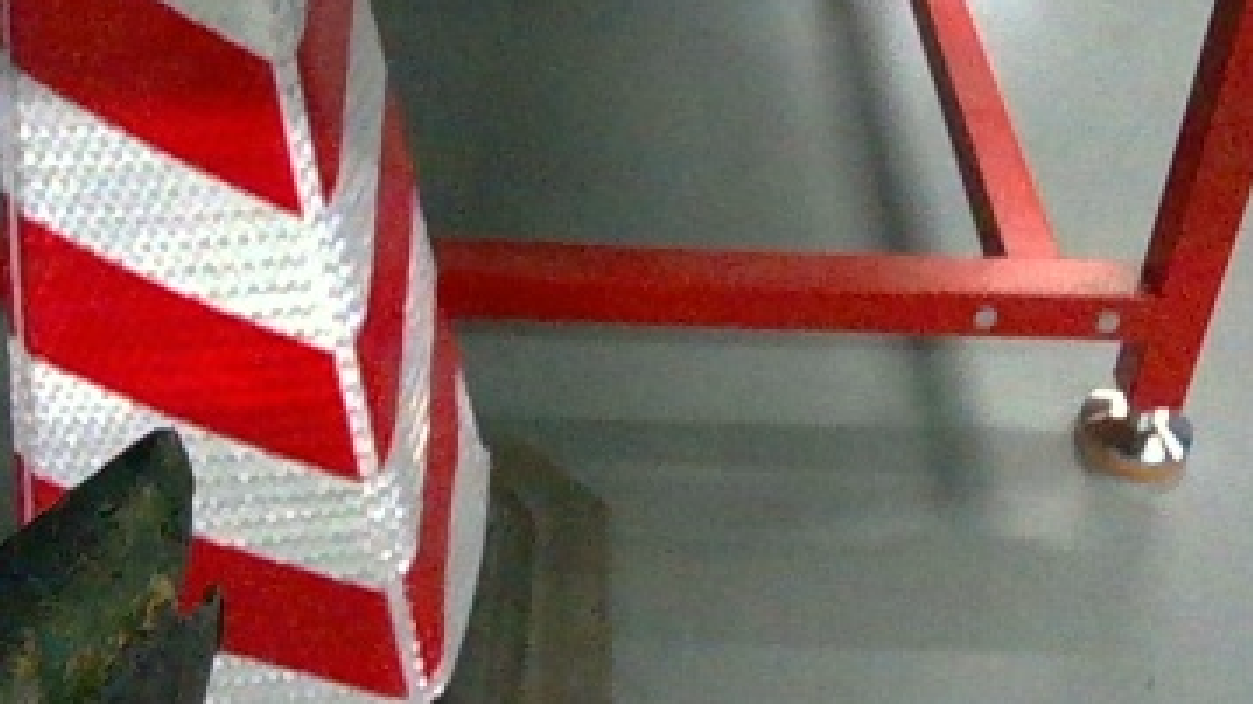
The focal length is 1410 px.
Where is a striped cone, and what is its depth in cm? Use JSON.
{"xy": [218, 257], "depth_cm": 57.5}
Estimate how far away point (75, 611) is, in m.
0.080
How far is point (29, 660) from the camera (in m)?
0.076
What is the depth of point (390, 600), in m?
0.656
